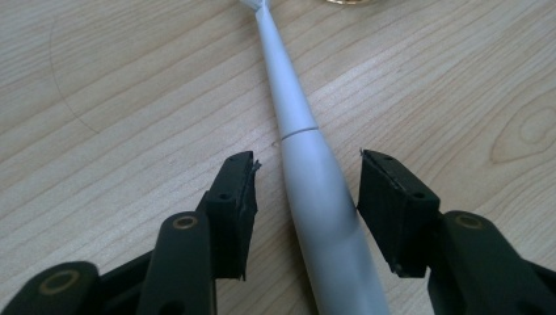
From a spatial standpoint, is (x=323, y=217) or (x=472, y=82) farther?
(x=472, y=82)

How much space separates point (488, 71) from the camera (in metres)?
0.139

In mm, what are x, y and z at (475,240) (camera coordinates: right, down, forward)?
(42, 18, 60)

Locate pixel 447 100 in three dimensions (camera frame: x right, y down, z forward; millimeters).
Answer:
(81, -27, 135)

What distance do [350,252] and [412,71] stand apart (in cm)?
9.6

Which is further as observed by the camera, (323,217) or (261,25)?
(261,25)

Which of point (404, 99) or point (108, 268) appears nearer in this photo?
point (108, 268)

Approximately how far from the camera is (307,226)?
0.337 feet

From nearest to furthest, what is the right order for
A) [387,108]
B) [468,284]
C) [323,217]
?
1. [468,284]
2. [323,217]
3. [387,108]

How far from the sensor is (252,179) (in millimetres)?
95

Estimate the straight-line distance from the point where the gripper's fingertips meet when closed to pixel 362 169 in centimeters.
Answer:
2.7

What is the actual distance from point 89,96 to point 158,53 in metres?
0.035

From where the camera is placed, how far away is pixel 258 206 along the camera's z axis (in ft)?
0.393

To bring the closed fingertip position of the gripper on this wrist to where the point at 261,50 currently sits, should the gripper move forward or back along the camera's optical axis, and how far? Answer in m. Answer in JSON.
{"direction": "forward", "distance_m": 0.018}

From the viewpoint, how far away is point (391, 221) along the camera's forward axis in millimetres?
77

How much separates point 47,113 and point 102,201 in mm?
45

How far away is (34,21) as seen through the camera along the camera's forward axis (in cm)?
12.6

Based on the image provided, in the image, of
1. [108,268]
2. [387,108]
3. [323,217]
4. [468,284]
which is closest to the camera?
[468,284]

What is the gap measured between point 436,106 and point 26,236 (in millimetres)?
183

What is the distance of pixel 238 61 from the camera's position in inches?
5.12

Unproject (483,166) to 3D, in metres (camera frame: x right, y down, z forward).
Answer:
(0.095, 0.004, 0.131)

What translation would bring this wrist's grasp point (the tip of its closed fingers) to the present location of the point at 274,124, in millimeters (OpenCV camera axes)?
(-11, -22, 13)

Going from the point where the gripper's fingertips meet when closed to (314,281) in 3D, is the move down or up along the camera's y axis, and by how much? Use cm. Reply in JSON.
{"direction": "down", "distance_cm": 3.9}

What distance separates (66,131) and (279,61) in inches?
3.71

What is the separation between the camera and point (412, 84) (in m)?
0.135

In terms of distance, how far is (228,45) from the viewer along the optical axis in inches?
5.16

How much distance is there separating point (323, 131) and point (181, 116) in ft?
0.205
